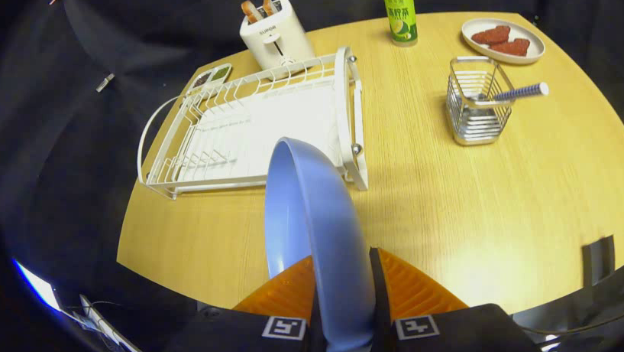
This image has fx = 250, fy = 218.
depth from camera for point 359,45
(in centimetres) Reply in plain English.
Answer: Roughly 50.6 centimeters.
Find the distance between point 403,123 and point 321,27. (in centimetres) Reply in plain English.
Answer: approx 54.8 centimeters
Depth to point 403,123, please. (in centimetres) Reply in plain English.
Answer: It's 36.5 centimeters away.
